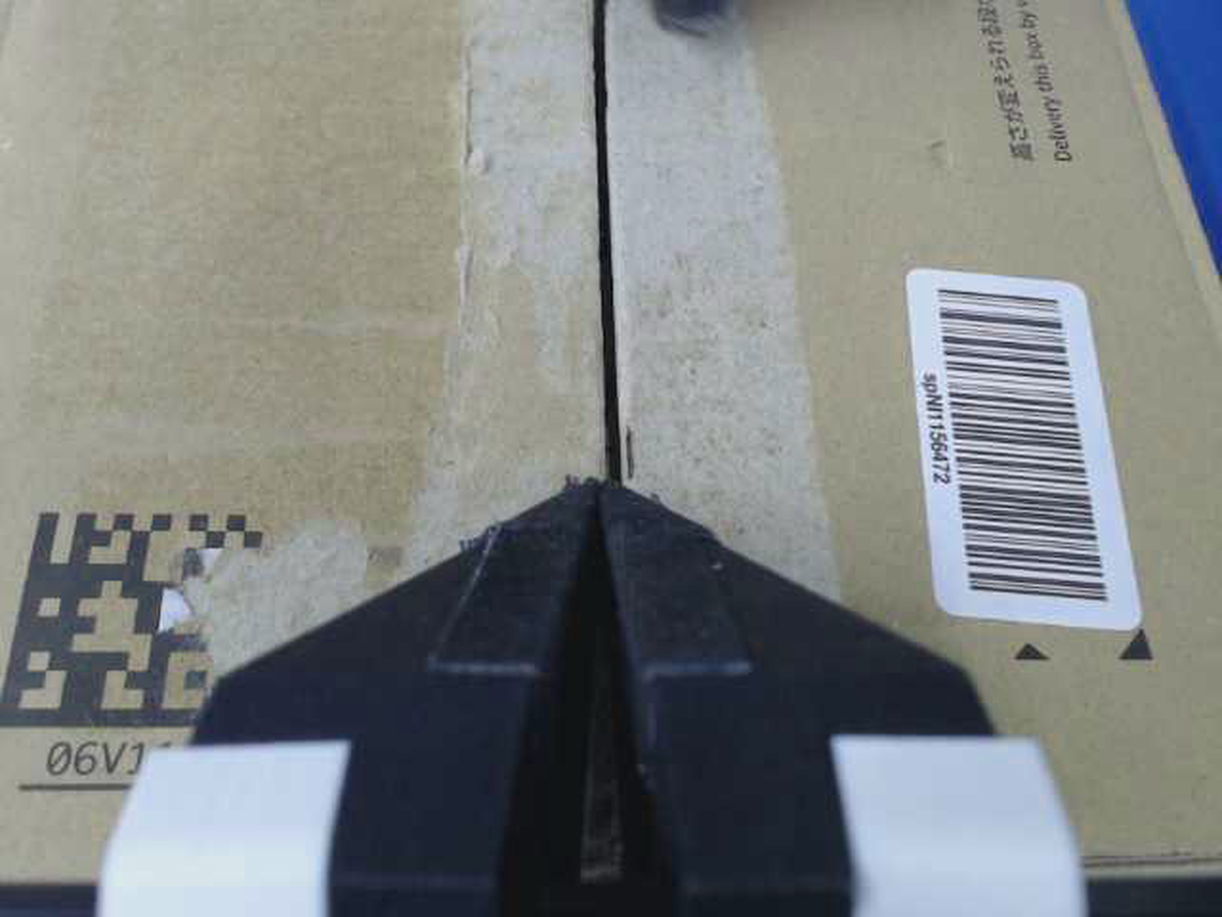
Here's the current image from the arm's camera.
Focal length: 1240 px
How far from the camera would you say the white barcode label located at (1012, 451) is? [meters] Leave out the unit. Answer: 0.179
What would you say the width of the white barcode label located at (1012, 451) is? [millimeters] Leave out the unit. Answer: 29
